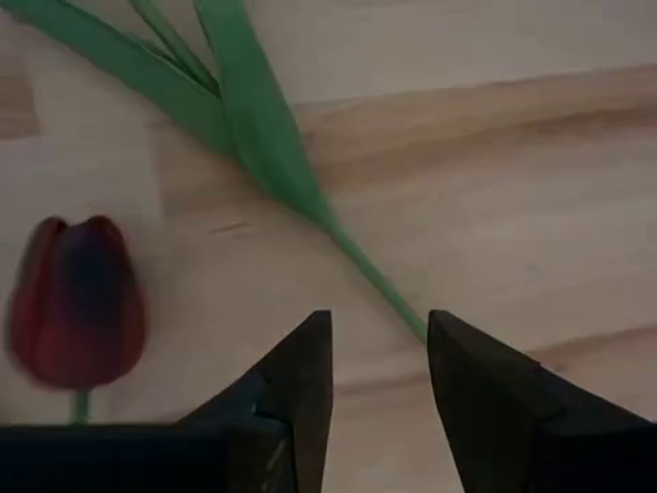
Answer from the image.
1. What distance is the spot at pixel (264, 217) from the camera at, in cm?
The spot at pixel (264, 217) sits about 14.4 cm away.
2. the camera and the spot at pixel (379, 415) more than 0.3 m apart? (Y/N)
N
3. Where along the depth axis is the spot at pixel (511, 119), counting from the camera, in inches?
Close to 5.8 in.
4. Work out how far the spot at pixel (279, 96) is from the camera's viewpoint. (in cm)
That's 13.7 cm.
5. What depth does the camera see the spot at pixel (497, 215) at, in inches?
About 6.0 in from the camera.
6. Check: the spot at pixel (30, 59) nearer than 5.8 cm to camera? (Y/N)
N
